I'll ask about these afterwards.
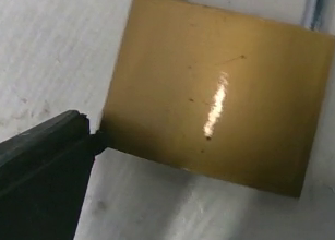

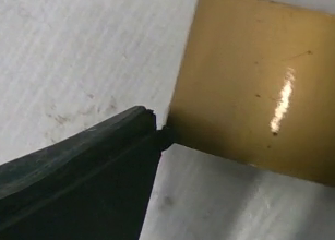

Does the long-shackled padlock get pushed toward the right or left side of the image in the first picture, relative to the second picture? left
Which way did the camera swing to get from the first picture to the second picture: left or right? left
